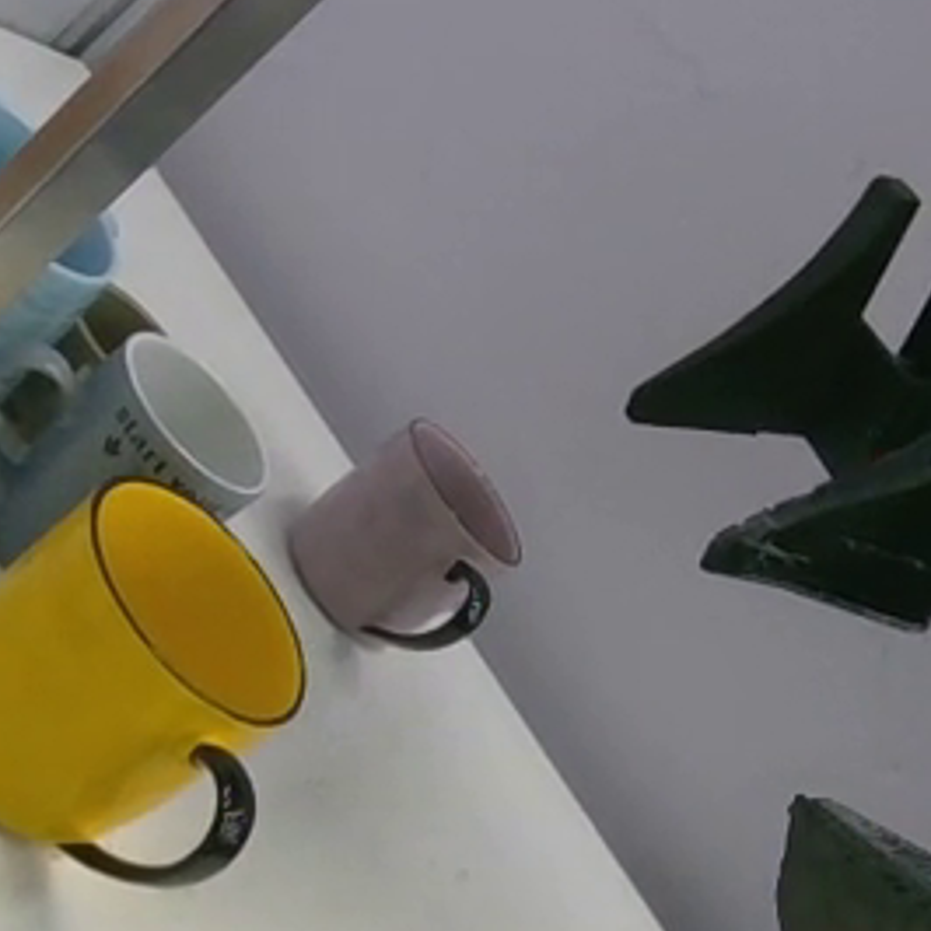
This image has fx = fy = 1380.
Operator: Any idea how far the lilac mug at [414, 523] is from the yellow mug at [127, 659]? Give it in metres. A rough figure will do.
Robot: Looks like 0.30 metres.
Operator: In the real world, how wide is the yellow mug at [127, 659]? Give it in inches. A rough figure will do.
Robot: It measures about 5 inches.
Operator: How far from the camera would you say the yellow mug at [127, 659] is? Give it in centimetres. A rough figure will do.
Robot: The yellow mug at [127, 659] sits about 37 centimetres away.
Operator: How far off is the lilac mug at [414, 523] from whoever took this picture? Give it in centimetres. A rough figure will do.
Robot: 65 centimetres, roughly.
